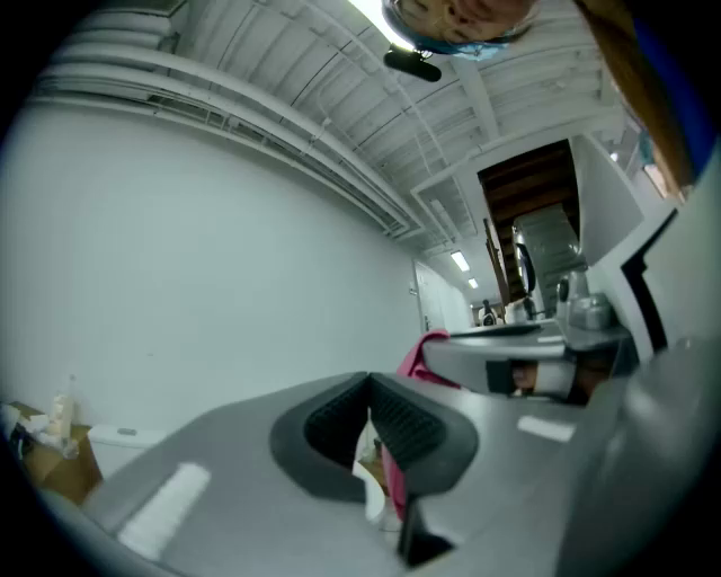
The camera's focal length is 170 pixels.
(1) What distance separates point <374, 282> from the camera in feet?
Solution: Around 6.2 feet
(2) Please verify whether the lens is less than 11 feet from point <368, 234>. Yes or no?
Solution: Yes
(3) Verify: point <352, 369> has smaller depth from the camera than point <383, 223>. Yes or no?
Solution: Yes
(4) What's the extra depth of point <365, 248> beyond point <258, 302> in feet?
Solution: Around 3.3 feet
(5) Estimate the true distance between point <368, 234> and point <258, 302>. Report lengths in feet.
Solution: Around 4.9 feet
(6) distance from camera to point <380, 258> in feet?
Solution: Around 6.9 feet
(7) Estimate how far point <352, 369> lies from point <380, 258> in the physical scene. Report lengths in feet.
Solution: Around 4.4 feet
